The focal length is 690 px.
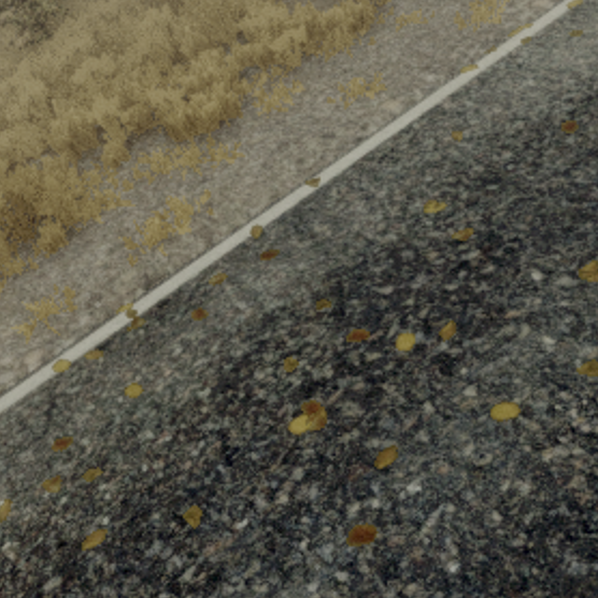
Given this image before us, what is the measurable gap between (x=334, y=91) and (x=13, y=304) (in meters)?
3.79

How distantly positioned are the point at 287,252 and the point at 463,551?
2.66 metres

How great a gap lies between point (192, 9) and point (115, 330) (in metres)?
5.47

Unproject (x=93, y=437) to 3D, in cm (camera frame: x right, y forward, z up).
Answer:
(-137, 438, -92)

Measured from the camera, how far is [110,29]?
9257 mm

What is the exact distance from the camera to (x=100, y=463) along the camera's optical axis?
4209mm

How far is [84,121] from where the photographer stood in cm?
740

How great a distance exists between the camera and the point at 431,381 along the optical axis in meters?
4.05

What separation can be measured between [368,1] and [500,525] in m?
6.09

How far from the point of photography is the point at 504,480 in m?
3.52

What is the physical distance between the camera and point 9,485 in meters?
4.27

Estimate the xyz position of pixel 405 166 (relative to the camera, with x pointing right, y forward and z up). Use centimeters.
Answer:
(82, 568, 104)

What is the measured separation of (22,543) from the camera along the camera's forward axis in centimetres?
391

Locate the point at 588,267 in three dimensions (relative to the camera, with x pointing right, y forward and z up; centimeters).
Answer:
(172, 437, 17)

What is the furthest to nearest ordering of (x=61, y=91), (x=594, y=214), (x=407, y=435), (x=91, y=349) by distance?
(x=61, y=91)
(x=91, y=349)
(x=594, y=214)
(x=407, y=435)

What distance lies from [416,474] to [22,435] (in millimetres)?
2703

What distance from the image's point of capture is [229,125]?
284 inches

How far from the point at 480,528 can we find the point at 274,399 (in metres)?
1.44

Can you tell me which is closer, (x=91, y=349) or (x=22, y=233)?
(x=91, y=349)

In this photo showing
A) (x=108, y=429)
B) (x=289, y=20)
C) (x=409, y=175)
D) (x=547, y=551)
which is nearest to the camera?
(x=547, y=551)

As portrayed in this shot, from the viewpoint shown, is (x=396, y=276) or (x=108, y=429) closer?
(x=108, y=429)

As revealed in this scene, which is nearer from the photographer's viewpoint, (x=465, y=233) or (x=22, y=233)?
(x=465, y=233)

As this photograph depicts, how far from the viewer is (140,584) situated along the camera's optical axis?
3533 millimetres
